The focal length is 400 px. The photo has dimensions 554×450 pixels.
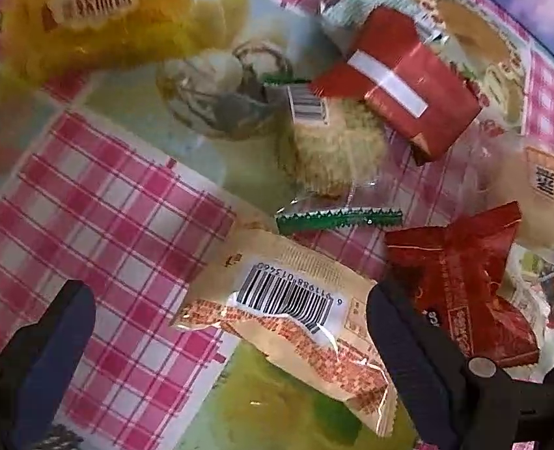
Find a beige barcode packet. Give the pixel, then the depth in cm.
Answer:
(289, 325), 13.3 cm

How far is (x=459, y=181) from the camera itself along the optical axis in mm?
214

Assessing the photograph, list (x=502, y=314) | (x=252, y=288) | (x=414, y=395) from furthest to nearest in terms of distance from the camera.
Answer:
(x=502, y=314) → (x=252, y=288) → (x=414, y=395)

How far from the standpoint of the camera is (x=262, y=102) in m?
0.193

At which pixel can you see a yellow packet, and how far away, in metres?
(94, 12), 0.136 metres

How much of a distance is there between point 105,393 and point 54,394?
0.087 m

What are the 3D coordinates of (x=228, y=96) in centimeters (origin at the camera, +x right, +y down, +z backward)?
(-2.3, -6.4, -18.9)

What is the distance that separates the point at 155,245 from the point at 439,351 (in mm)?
125

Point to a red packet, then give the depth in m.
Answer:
(458, 279), 0.157 m

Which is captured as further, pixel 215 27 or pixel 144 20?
pixel 215 27

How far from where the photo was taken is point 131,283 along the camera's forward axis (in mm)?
162

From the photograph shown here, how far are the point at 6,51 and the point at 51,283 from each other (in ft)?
0.424

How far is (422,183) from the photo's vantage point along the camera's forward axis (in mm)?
207

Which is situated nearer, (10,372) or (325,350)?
(10,372)

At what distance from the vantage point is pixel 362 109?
182mm

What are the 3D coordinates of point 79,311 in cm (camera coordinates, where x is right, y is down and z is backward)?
(-5.1, 2.4, -9.5)

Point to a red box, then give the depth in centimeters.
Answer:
(400, 84), 16.7 centimeters

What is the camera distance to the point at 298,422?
16.8 cm

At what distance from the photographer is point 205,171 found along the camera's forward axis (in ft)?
0.589

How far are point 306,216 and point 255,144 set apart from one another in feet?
0.143

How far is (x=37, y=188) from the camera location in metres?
0.159
